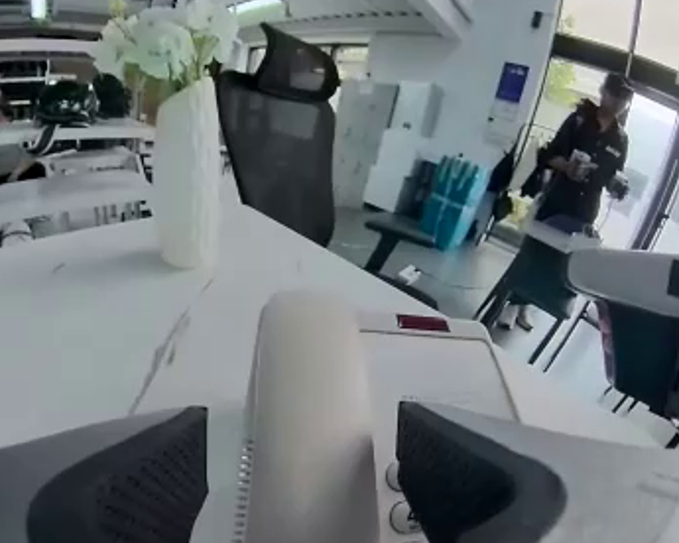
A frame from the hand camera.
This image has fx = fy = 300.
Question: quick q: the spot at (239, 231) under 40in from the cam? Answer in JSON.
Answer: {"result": true}

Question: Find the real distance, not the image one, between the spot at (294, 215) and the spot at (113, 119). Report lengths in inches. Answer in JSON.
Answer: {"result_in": 65.9}

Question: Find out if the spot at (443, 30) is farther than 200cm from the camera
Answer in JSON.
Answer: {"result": true}

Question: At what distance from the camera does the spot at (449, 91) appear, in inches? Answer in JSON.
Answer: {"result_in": 129.1}

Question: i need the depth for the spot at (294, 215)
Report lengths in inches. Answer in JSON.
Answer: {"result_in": 32.7}

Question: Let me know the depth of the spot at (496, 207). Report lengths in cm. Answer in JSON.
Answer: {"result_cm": 327.5}

